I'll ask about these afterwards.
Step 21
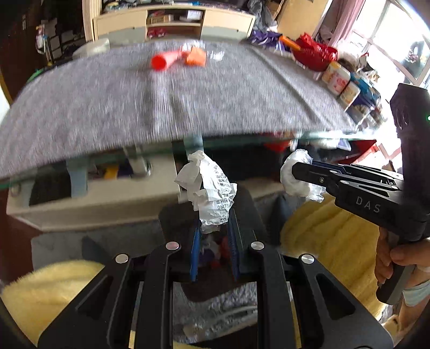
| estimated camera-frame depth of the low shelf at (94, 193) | 0.279 m |
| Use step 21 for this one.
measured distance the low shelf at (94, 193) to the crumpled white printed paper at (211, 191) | 0.306 m |
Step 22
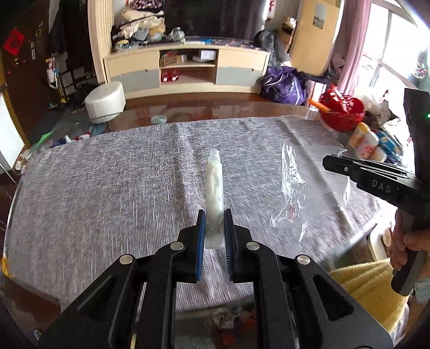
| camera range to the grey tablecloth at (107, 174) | 0.286 m |
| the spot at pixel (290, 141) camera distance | 0.407 m |
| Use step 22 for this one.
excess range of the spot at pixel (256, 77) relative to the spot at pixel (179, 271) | 1.317 m |
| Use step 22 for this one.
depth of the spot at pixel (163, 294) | 0.044 m |
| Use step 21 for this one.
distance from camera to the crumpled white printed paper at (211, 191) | 0.108 m |
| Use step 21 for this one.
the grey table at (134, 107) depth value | 0.200 m |
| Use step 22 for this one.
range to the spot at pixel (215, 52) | 1.157 m |
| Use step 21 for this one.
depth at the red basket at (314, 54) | 0.416 m |
